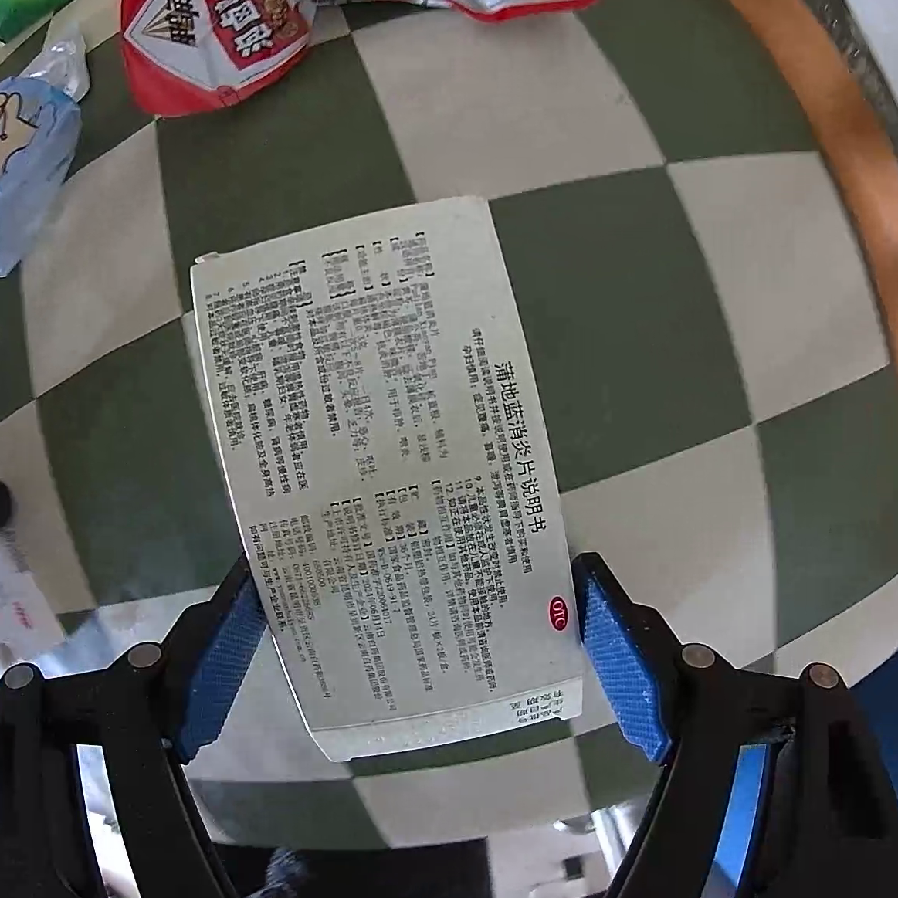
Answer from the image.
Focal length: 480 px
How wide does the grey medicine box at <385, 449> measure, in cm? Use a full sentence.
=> The width across the grey medicine box at <385, 449> works out to 7.9 cm.
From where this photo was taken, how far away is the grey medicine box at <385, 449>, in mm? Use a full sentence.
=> The grey medicine box at <385, 449> appears at a camera distance of 111 mm.
